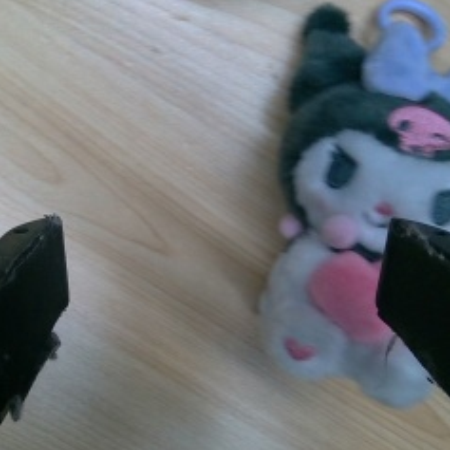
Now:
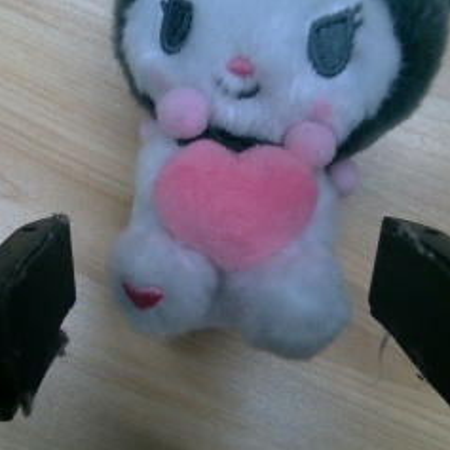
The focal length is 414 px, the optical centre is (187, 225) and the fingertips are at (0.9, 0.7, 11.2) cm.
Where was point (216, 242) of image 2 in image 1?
[359, 324]
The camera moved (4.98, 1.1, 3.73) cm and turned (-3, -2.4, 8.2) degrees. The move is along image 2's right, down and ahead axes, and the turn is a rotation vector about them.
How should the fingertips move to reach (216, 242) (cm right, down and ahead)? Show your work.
In image 1: (359, 324)
Lens distortion: small
With the camera's turn undone = (359, 324) rotated by (3, 2.4, -8.2) degrees = (389, 276)
Shift in x = 389 - 216 = 173 px
Pixels from centre = 389 - 187 = 202 px
Depth = (focal length × move right - pixels from centre × move ahead) / shift = (414 × 4.98 - 202 × 3.73) / 173 = (2061.72 - 753.46) / 173 = 1308.26 / 173 = 7.6 cm
Right of the camera = (x - centre x) × depth / focal length = (216 - 187) × 7.6 / 414 = 0.5 cm
Down from the camera = (y - centre y) × depth / focal length = (242 - 225) × 7.6 / 414 = 0.3 cm
From the fingertips = (right, down, depth) - fingertips = (0.5, 0.3, 7.6) - (0.9, 0.7, 11.2) = (-0.4, -0.4, -3.6) cm
Between the fingers? maybe
